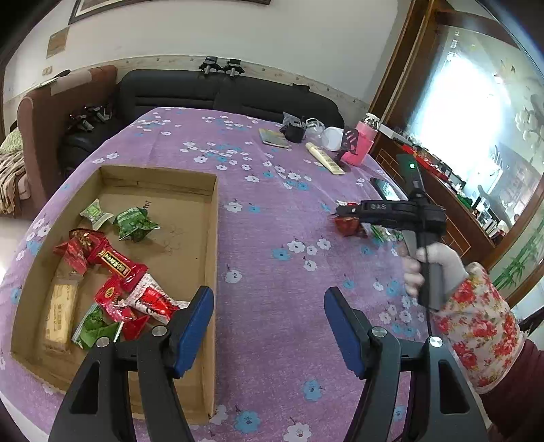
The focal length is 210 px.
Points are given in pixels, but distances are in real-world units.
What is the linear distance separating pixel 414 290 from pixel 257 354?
215 millimetres

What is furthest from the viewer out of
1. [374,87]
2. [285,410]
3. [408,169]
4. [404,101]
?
[374,87]

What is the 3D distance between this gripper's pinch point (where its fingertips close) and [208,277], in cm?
9.1

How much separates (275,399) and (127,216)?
243mm

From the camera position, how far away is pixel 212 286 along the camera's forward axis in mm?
179

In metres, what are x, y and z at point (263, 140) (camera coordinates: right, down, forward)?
(-0.014, -0.259, 0.537)

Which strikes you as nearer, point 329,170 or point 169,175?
point 169,175

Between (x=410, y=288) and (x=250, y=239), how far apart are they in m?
0.231

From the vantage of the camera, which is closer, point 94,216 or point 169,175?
point 94,216

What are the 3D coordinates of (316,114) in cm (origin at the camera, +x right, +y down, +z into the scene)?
(38.2, -95.9, 144.1)

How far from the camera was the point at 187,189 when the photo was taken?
297mm

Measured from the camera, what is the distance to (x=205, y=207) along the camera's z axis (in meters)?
0.292

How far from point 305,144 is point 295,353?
61.0cm

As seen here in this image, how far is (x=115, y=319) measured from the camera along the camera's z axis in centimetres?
13.5

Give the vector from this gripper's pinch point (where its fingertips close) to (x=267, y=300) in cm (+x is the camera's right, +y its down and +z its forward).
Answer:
(-0.2, 3.7, 9.2)

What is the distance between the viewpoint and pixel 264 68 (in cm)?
128.7

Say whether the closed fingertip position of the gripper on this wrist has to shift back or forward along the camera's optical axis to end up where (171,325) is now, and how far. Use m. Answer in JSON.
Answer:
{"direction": "back", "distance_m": 0.053}

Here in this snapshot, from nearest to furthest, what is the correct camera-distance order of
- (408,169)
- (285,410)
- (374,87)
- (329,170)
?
(285,410) → (408,169) → (329,170) → (374,87)

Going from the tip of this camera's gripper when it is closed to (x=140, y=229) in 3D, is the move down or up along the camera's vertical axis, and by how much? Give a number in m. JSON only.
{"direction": "up", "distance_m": 0.041}

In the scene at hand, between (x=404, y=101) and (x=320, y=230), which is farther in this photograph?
(x=404, y=101)

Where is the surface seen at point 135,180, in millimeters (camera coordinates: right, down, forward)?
(-208, -85, 269)

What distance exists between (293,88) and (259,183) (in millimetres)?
1467

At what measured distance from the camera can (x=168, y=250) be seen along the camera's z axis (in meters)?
0.223

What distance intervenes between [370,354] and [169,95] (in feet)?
5.431

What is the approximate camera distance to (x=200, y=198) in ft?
0.992

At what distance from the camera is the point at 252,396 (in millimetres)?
143

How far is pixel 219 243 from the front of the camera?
0.260 m
